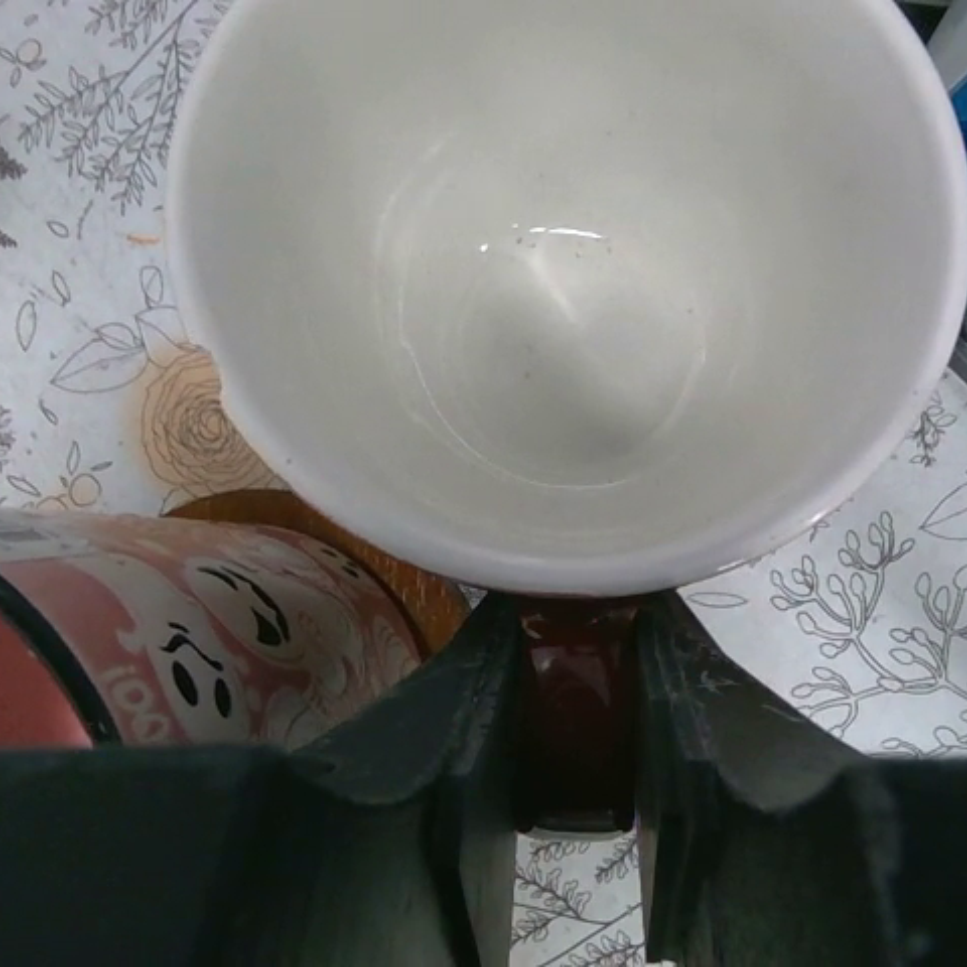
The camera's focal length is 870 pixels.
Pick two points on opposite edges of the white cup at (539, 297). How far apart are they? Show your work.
Real span ~ 10.4 cm
Edge pixels: (180, 297), (963, 297)
Span in the image = 963 - 180 = 783 px
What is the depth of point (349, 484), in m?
0.111
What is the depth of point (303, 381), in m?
0.125
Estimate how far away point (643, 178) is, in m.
0.158
